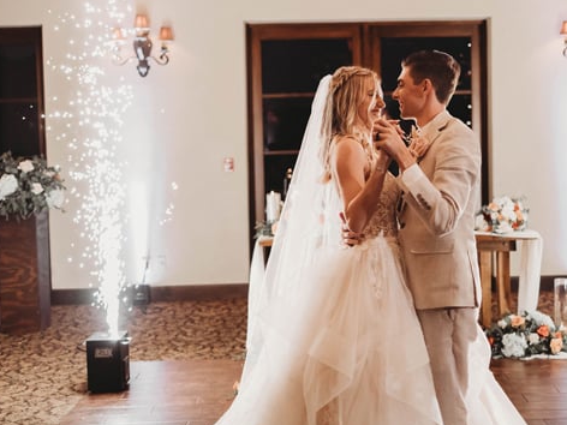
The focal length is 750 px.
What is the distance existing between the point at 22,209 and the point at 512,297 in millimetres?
4690

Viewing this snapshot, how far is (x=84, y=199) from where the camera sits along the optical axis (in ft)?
25.6

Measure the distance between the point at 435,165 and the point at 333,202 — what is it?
28.4 inches

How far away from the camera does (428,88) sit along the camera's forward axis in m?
2.76

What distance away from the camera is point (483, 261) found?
19.2 ft

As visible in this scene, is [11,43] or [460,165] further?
[11,43]

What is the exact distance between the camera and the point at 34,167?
21.7 feet

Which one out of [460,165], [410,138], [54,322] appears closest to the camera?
[460,165]

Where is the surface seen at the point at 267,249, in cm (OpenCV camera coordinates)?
(-15, 34, 702)

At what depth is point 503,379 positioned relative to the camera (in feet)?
15.9

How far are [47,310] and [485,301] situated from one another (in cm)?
379

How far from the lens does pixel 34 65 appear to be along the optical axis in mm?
7959

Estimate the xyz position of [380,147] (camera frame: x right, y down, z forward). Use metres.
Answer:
(0.33, -0.22, 2.53)

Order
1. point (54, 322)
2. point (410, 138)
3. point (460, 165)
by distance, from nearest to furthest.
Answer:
point (460, 165)
point (410, 138)
point (54, 322)

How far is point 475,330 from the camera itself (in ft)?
9.19

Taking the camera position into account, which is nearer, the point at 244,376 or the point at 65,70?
the point at 244,376

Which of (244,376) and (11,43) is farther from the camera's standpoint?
(11,43)

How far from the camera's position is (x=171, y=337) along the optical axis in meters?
6.31

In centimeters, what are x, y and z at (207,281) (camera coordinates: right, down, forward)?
(-78, 71, 785)

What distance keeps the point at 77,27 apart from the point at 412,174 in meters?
6.07

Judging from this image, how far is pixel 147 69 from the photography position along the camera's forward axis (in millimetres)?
7596

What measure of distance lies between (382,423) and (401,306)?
16.8 inches

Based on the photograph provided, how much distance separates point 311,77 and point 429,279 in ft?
17.6
